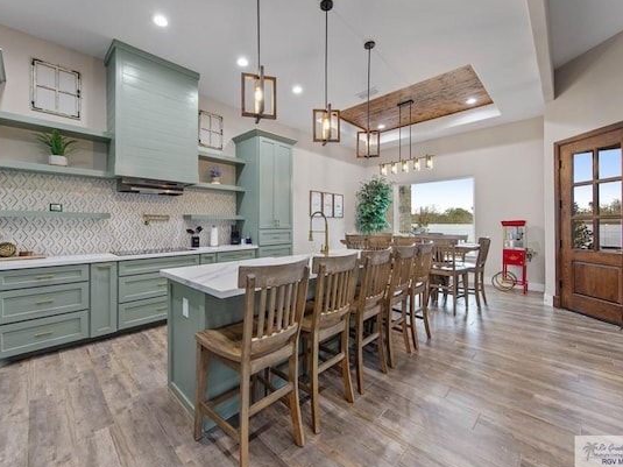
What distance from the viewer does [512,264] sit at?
552cm

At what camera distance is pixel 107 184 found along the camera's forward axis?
3403 millimetres

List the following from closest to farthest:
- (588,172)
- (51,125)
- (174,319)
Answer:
(174,319) → (51,125) → (588,172)

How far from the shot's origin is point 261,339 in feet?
4.81

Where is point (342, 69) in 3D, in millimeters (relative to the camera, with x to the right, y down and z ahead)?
(390, -2137, 3810)

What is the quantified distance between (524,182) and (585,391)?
4.37m

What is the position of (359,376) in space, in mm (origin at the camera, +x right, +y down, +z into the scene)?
(339, 1051, 2222)

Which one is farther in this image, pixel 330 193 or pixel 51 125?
pixel 330 193

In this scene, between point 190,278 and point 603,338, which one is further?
point 603,338

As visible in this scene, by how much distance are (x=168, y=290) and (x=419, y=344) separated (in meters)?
2.51

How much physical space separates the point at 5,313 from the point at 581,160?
6.74 m

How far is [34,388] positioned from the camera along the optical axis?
2093 millimetres

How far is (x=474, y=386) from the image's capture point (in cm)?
239

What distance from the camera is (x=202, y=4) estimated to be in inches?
102

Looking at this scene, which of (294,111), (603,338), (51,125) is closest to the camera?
(51,125)

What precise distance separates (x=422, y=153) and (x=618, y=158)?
136 inches

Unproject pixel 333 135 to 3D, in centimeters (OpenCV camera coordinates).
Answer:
(20, -97, 290)

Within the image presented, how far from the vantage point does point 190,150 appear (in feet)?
12.2

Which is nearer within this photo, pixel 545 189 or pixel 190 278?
pixel 190 278

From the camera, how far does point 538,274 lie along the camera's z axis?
5.61 m

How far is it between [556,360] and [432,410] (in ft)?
5.28

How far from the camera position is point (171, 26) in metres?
2.84

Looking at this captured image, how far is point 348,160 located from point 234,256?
433 centimetres
